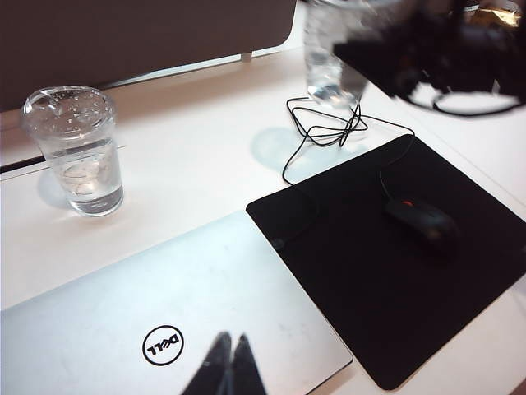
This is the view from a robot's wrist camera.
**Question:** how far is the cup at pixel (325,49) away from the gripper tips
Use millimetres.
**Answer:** 358 millimetres

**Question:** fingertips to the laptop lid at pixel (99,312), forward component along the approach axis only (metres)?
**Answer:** 0.22 metres

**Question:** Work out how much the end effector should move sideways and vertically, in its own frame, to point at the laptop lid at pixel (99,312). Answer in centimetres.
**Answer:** left by 17 centimetres, down by 22 centimetres

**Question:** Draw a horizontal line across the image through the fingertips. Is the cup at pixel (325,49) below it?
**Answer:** no

